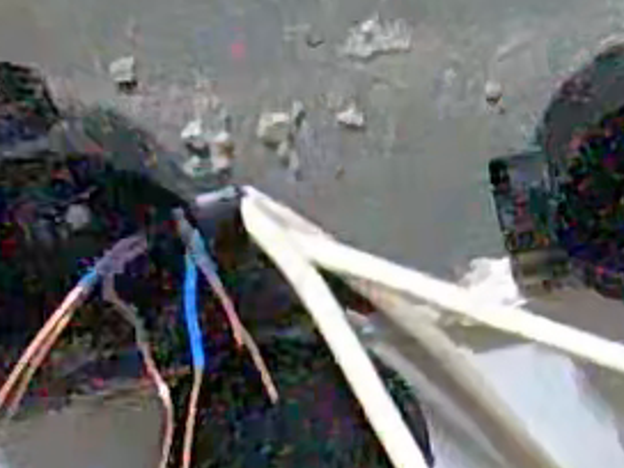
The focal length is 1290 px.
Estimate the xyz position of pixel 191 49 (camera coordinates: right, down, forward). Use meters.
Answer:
(-0.034, -0.052, 0.375)

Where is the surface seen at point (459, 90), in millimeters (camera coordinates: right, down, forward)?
(45, -43, 390)

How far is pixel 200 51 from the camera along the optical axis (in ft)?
1.235

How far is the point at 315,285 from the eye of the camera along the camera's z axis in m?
0.373

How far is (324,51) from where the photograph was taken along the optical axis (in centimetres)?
38.2

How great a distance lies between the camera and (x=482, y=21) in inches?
14.96

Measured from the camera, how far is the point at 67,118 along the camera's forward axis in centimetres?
37.4

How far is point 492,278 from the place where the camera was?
433mm

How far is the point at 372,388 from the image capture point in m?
0.366

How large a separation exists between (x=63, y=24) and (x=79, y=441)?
148mm

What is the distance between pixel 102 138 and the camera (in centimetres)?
37.9

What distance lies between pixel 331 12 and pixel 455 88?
44 millimetres

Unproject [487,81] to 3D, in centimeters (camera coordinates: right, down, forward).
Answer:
(5.3, -4.6, 38.8)

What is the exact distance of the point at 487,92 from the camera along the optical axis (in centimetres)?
39.0

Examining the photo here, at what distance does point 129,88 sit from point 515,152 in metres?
0.117

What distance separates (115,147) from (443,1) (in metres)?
0.104
